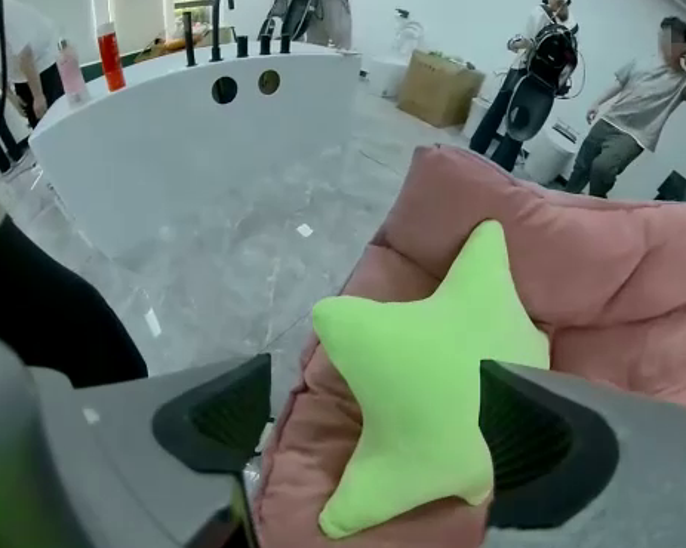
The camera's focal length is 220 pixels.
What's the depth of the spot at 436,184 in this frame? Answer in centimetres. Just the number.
25.3

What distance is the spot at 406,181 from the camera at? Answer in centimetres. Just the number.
28.9

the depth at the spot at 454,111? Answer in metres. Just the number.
1.730

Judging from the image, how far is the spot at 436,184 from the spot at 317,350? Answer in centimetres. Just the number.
26.2

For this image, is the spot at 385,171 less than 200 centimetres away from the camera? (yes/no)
Yes.

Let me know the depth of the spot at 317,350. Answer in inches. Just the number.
11.3

